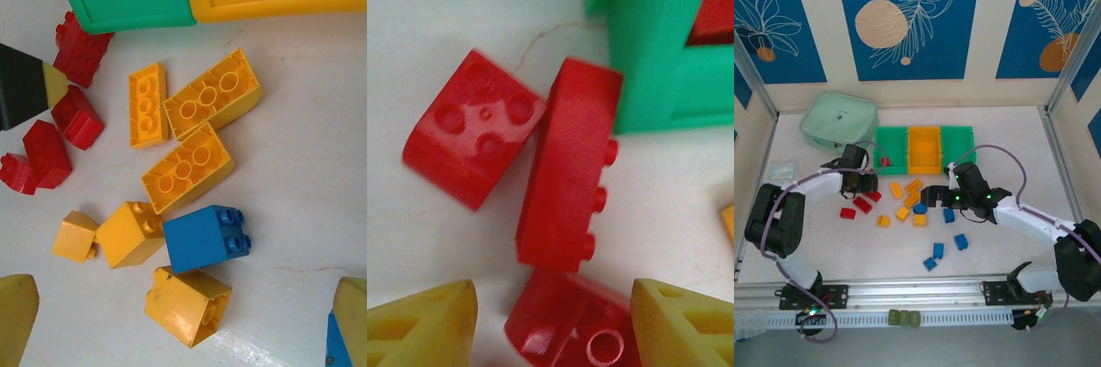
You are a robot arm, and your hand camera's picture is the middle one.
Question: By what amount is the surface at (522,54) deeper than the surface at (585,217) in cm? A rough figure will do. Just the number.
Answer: 3

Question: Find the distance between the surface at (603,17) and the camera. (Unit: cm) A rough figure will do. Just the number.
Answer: 12

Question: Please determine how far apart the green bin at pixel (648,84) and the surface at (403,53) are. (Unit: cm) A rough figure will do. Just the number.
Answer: 9

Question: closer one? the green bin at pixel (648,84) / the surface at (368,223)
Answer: green bin at pixel (648,84)

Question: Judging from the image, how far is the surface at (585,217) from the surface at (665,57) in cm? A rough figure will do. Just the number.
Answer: 5

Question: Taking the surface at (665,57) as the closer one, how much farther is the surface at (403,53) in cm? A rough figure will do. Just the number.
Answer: 4

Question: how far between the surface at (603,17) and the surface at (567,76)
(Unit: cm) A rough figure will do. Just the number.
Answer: 5

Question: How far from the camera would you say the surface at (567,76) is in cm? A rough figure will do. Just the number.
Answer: 9

